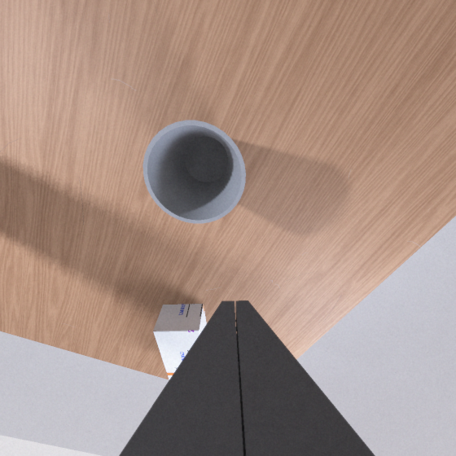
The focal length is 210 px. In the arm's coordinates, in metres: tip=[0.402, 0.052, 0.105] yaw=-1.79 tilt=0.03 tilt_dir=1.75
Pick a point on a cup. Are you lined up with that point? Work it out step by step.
Cup: at (194, 172)
Spot straight below the gripper: (233, 206)
Error right in the picture ≈ -0.041 m
Error up in the picture ≈ 0.040 m
Picture right, in the arm's axes = (cos(yaw), sin(yaw)) = (cos(-1.79), sin(-1.79)) = (-0.217, -0.976)
Picture up, in the arm's axes = (-sin(yaw), cos(yaw)) = (0.976, -0.217)
Move = error right * picture right + error up * picture up = -0.041 * (-0.217, -0.976) + 0.040 * (0.976, -0.217) = (0.048, 0.031) m
Goal = tip + move = (0.402, 0.052) + (0.048, 0.031) = (0.450, 0.083) m
Distance to move = sqrt(0.048^2 + 0.031^2) = 0.057 m
Lined up (within 0.02 m)? 0.057 >= 0.02, so no
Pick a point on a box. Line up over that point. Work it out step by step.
Box: at (177, 332)
Spot straight below the gripper: (233, 206)
Error right in the picture ≈ -0.075 m
Error up in the picture ≈ -0.156 m
Picture right, in the arm's axes = (cos(yaw), sin(yaw)) = (cos(-1.79), sin(-1.79)) = (-0.217, -0.976)
Picture up, in the arm's axes = (-sin(yaw), cos(yaw)) = (0.976, -0.217)
Move = error right * picture right + error up * picture up = -0.075 * (-0.217, -0.976) + (-0.156) * (0.976, -0.217) = (-0.136, 0.107) m
Goal = tip + move = (0.402, 0.052) + (-0.136, 0.107) = (0.266, 0.159) m
Distance to move = sqrt((-0.136)^2 + 0.107^2) = 0.173 m
Lined up before the move (within 0.02 m)? 0.173 >= 0.02, so no
